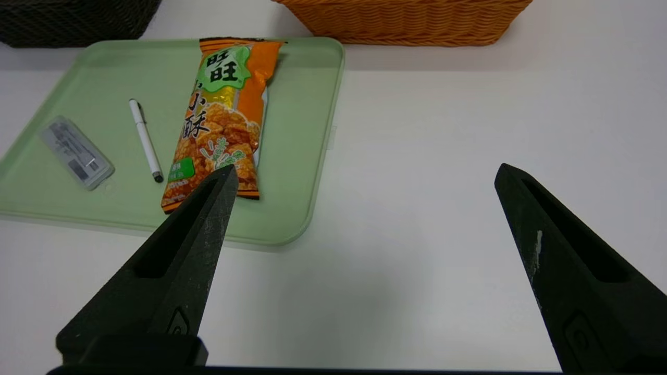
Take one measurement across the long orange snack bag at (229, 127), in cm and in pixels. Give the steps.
True span ≈ 7.1 cm
Edges: (184, 121), (260, 132)
Apparent span = sqrt((260 - 184)^2 + (132 - 121)^2) = 77 px
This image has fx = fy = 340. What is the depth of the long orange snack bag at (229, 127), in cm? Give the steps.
Depth = focal length * true span / apparent span = 340 * 7.1 / 77 = 31.4 cm
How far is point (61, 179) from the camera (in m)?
0.372
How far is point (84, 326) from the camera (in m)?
0.060
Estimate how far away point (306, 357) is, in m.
0.254
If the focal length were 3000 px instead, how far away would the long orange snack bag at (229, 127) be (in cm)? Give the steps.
Depth = focal length * true span / apparent span = 3000 * 7.1 / 77 = 276.6 cm
